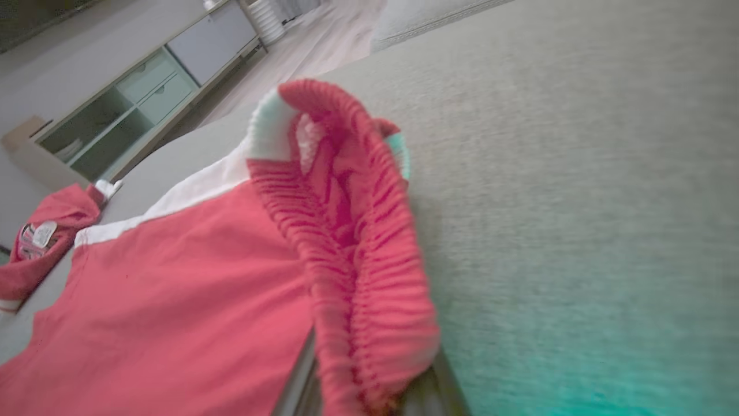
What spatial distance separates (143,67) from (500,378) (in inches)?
94.26

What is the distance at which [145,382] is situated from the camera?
0.106m

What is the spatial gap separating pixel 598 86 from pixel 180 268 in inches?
7.86

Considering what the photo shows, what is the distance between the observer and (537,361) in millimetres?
69

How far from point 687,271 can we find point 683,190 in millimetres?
26

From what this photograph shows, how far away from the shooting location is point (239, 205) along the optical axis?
5.38 inches

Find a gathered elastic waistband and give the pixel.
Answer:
(351,231)

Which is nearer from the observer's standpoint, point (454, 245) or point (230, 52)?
point (454, 245)

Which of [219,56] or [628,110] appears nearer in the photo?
[628,110]

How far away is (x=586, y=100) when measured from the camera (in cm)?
10.8

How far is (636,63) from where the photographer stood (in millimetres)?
109

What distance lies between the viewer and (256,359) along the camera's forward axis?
0.091m

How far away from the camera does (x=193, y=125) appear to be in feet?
6.739

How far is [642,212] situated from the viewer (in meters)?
0.077

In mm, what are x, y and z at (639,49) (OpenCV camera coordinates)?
(115, -77, 114)

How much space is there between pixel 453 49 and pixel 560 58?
0.077 meters

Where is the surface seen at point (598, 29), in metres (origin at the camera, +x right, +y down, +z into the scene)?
(0.114, -0.101, 0.135)

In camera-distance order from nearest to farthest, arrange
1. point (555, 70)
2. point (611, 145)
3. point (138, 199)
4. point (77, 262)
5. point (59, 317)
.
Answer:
1. point (611, 145)
2. point (555, 70)
3. point (59, 317)
4. point (77, 262)
5. point (138, 199)
